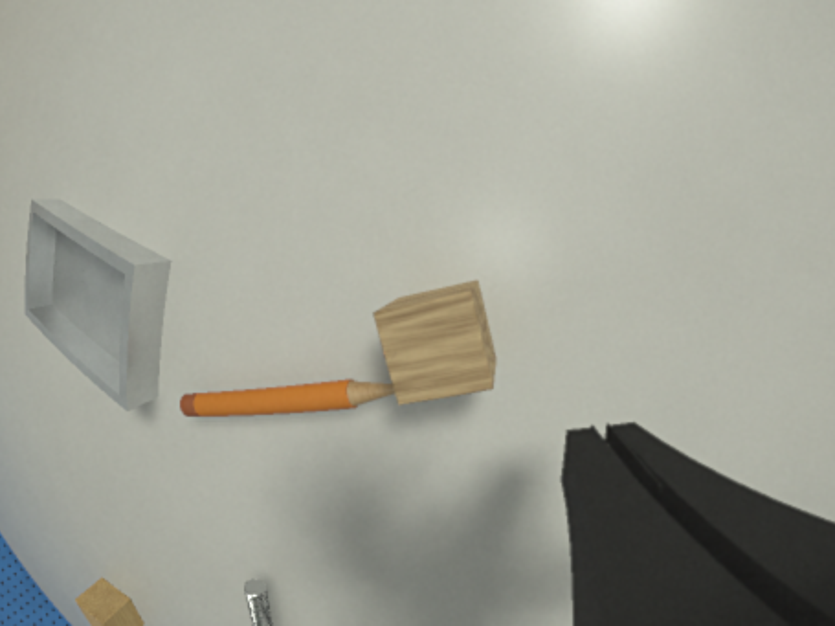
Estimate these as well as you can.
**Question:** Camera view: the tray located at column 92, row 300 left or right of the gripper?
**Answer:** left

**Question:** Check whether the bolt sits less than 40 cm away from the jaw tips. Answer yes or no.
**Answer:** yes

**Question:** So if I just push forward from here, do I pass within 2 cm of the block located at column 437, row 344? Answer yes or no.
**Answer:** no

**Question:** Tell me how far the end effector's fingertips are from the block located at column 116, row 599. In cm, please. Digits only.
**Answer:** 42.7

